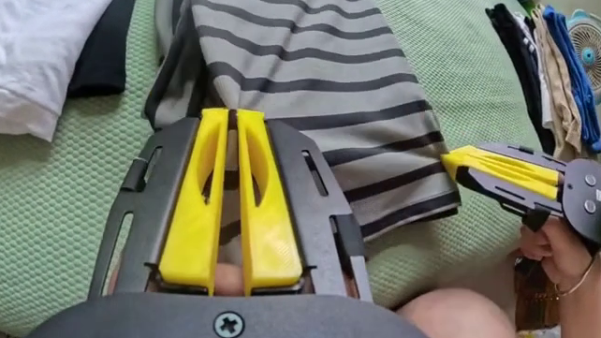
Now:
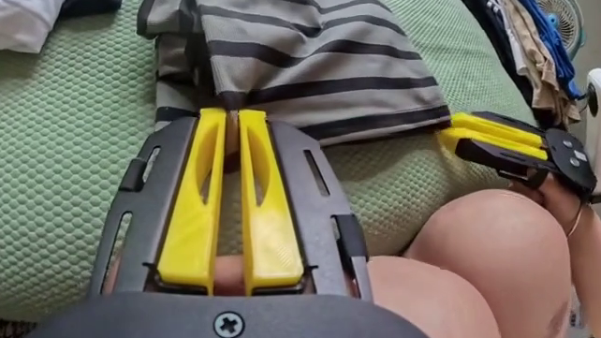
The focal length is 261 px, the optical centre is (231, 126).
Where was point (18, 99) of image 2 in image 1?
[38, 183]
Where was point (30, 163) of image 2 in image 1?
[55, 246]
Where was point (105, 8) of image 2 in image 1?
[110, 92]
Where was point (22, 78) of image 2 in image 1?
[39, 160]
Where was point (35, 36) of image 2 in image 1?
[45, 127]
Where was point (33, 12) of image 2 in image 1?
[39, 104]
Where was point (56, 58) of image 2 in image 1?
[68, 143]
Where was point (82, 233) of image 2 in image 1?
hidden
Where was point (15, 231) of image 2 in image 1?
[48, 297]
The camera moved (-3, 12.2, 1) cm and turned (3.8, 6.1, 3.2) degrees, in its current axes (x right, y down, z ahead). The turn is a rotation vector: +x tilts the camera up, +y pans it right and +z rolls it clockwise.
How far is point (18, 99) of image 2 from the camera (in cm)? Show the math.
In image 1: (38, 183)
Lens distortion: too large to triangulate
Depth ≈ 21.0 cm
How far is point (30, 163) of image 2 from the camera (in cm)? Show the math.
In image 1: (55, 246)
Lens distortion: too large to triangulate
Depth ≈ 18.5 cm
